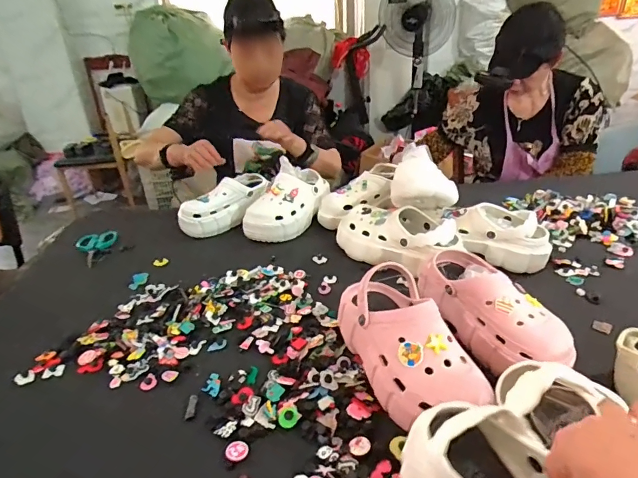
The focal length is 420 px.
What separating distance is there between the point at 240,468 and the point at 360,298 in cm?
24.8

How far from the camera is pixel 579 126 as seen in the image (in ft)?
4.09

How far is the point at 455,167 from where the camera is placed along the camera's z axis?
1559mm

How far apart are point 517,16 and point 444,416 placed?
112.4 cm

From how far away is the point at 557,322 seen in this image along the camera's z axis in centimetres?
56.3

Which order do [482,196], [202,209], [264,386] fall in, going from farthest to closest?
[482,196] → [202,209] → [264,386]

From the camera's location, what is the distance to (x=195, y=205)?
3.080 feet

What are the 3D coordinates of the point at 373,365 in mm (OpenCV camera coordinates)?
(69, 161, 540)

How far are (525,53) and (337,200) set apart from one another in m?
0.70

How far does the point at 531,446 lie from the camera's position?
0.38m

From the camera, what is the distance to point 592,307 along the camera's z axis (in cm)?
70.5

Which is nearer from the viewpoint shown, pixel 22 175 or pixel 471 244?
pixel 471 244

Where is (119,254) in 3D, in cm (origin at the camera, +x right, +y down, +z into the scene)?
(-44.7, 3.5, 94.7)

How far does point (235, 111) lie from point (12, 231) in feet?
2.80

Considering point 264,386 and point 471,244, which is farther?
point 471,244

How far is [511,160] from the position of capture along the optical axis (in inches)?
53.31

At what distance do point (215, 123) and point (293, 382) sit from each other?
3.075ft

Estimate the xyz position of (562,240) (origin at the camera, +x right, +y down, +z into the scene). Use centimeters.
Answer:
(50.6, 0.2, 88.2)

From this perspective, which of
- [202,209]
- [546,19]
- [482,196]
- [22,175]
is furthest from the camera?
[22,175]

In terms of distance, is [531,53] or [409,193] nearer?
[409,193]

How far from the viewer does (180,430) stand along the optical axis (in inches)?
20.54

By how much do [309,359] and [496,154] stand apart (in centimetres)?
108.6

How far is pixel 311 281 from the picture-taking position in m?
0.80
